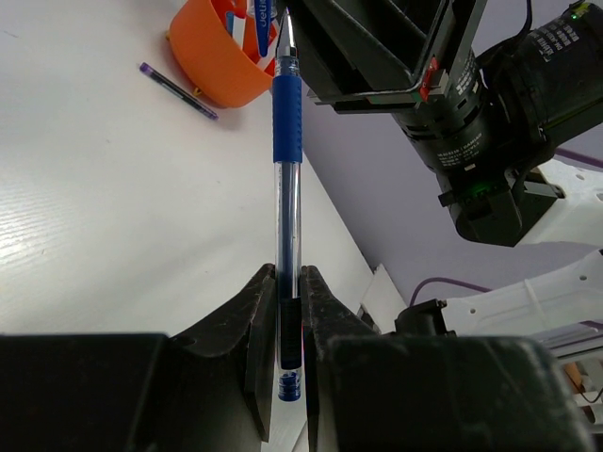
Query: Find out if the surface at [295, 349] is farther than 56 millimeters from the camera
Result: yes
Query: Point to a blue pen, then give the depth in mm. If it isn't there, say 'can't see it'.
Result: [288, 187], 124 millimeters
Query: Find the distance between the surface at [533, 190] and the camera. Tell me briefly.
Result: Its depth is about 264 millimeters.
